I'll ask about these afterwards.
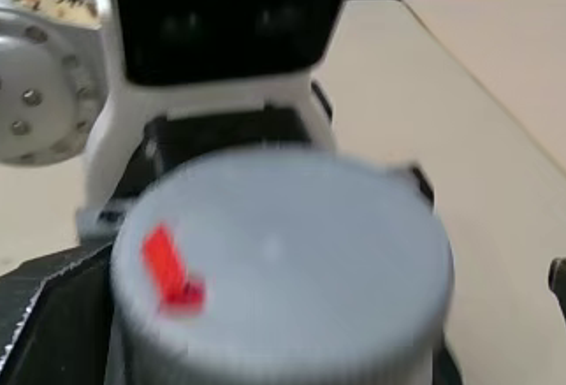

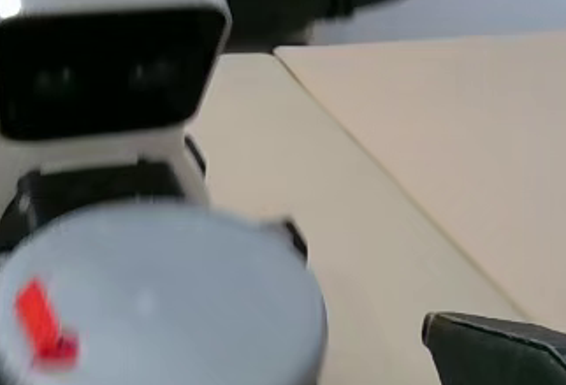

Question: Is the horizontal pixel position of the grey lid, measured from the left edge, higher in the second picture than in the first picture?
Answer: No.

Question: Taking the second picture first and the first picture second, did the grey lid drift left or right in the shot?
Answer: Right.

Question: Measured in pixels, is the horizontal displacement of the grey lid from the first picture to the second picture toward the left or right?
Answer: Left.

